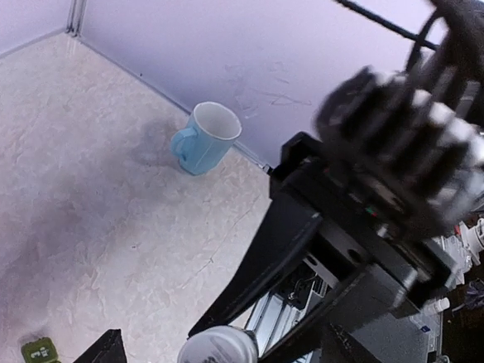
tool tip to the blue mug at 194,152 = 0.391 m
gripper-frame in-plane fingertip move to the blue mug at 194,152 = 0.040 m to the left and 0.050 m down
